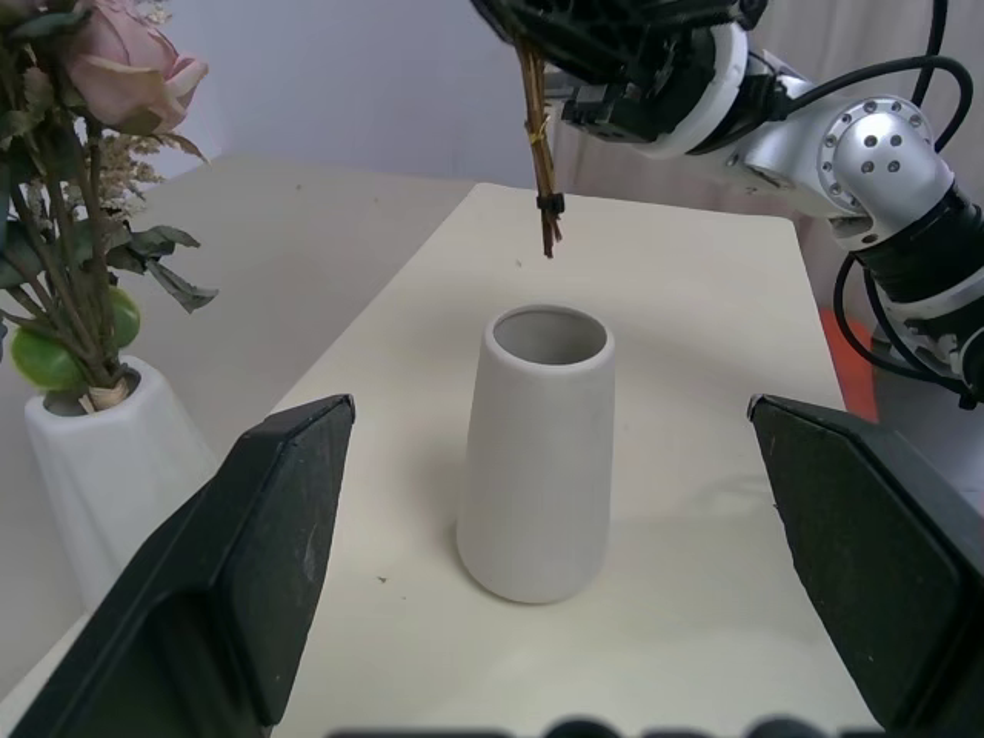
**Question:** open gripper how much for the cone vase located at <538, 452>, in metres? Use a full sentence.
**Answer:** Side to side, the width of the cone vase located at <538, 452> is about 0.066 m.

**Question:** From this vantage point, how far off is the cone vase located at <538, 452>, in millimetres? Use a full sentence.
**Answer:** The cone vase located at <538, 452> has a depth from the camera of 252 mm.

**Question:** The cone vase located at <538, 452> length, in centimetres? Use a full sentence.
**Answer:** The physical length of the cone vase located at <538, 452> comes to roughly 14.7 cm.

